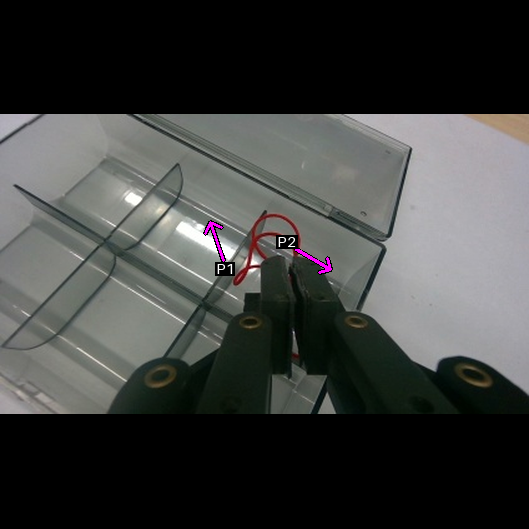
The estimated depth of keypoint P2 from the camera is 16.4 cm.
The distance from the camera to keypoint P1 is 17.1 cm.
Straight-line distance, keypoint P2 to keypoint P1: 8.0 cm.
